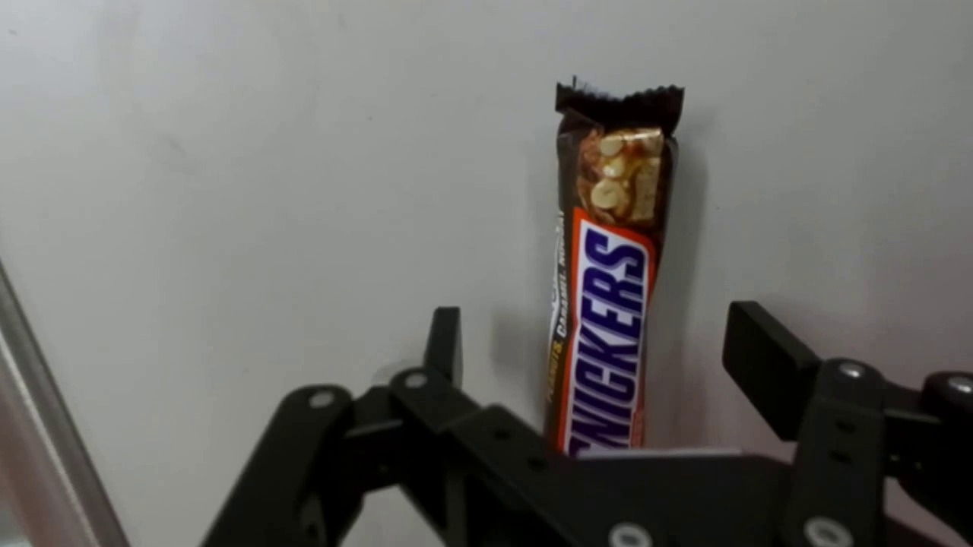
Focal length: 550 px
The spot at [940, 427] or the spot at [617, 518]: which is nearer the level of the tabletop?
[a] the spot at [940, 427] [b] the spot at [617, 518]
[a]

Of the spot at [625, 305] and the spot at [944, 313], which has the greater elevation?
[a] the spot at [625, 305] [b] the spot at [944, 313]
[a]

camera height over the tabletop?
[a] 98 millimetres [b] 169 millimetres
[b]

